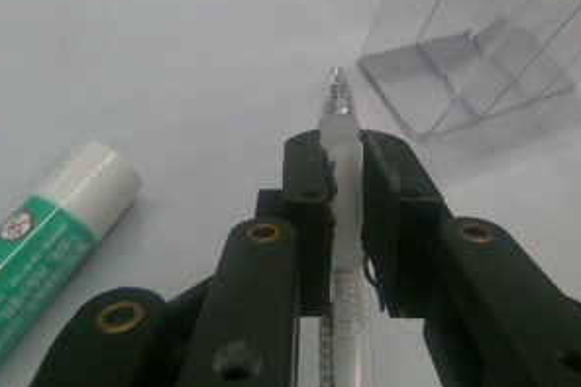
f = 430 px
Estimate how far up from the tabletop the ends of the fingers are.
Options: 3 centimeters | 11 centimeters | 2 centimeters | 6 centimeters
6 centimeters
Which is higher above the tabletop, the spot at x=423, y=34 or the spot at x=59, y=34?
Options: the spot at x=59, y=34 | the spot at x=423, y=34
the spot at x=423, y=34
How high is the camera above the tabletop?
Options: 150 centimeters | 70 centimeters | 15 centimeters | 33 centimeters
15 centimeters
